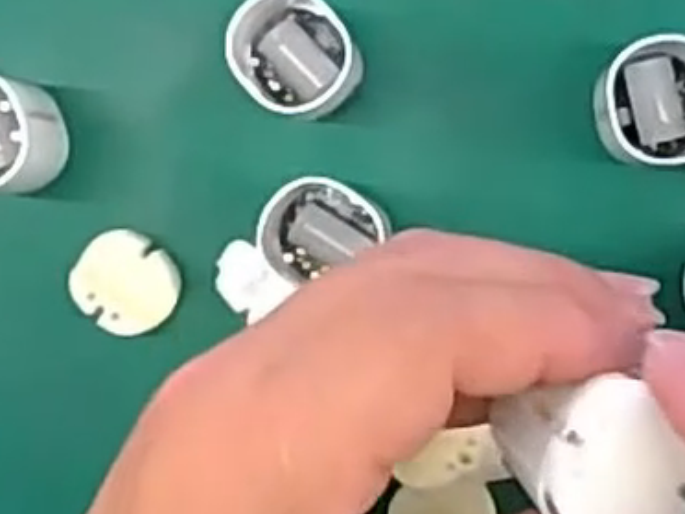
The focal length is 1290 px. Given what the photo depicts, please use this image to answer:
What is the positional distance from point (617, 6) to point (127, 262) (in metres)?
0.15

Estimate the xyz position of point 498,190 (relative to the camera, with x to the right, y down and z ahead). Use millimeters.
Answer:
(42, -18, 344)

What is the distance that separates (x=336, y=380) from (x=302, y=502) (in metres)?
0.02

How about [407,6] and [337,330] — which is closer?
[337,330]

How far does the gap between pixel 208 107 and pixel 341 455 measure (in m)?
0.16

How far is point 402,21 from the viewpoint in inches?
13.44

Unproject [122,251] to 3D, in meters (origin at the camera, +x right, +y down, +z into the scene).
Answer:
(-0.058, -0.002, 0.345)

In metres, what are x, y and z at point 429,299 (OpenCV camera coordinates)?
(0.014, 0.007, 0.207)

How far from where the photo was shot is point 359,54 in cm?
34.2

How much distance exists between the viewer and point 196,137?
13.65 inches

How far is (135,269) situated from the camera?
1.129 ft

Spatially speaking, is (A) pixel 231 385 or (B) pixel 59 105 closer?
(A) pixel 231 385

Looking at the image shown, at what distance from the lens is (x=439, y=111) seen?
344mm

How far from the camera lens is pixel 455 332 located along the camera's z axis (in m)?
0.21

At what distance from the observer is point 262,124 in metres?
0.34

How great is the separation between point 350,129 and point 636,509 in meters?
0.16

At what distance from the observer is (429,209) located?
1.137 feet

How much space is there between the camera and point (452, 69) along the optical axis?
0.34 metres

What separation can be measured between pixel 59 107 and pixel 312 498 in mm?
177

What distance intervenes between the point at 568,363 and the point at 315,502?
0.155ft
